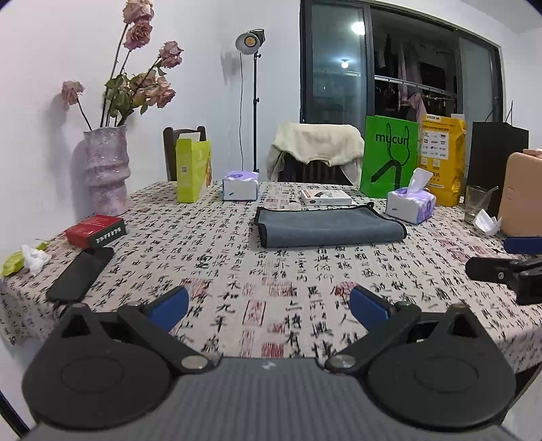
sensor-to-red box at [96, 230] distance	418mm.
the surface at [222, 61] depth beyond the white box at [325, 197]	943mm.
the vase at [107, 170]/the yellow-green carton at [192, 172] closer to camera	The vase.
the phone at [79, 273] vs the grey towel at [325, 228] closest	The phone.
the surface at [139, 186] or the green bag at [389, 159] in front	The green bag at [389, 159].
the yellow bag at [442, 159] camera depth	691mm.
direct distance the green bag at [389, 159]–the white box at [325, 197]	282mm.
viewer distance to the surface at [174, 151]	1056mm.
